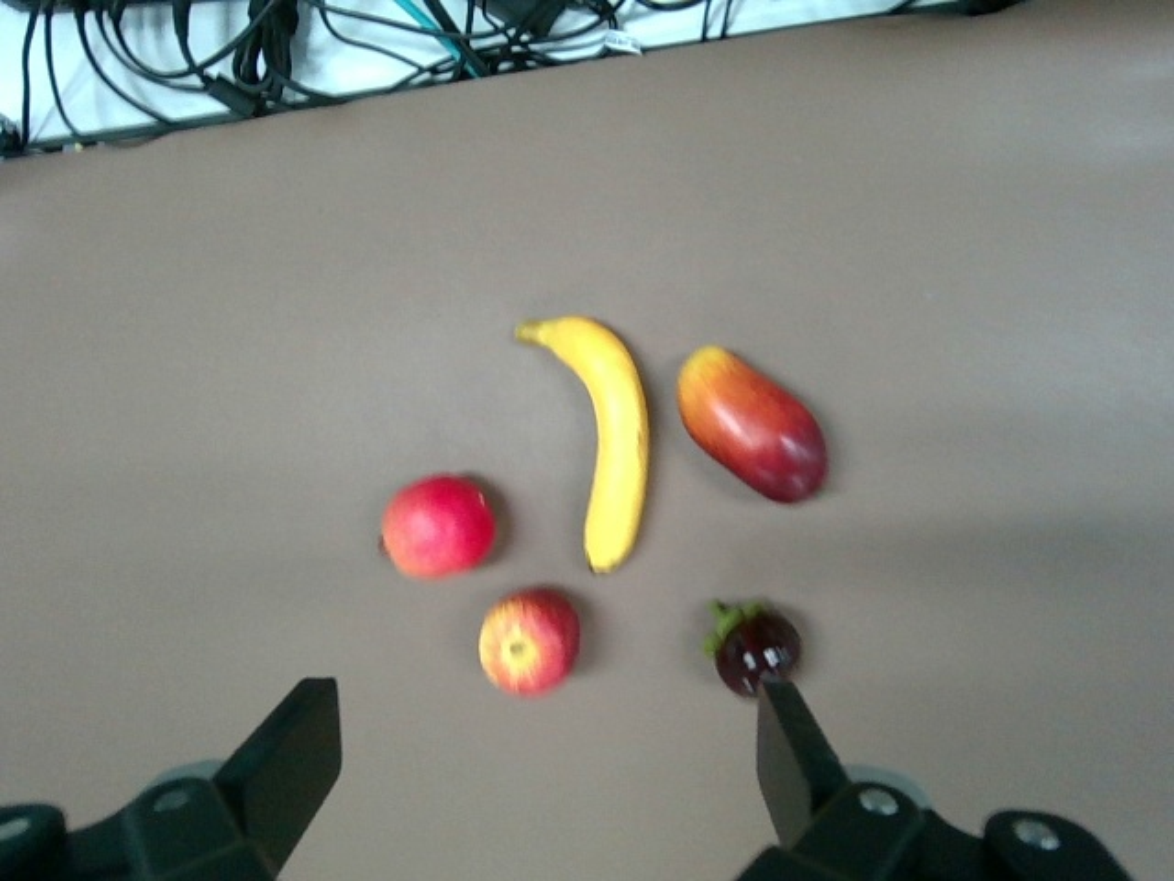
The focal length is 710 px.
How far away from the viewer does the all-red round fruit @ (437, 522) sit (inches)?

19.3 inches

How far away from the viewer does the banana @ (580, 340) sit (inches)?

19.4 inches

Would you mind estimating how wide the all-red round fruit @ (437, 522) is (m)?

0.078 metres

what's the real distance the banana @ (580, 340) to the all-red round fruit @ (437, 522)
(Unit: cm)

15.9 centimetres

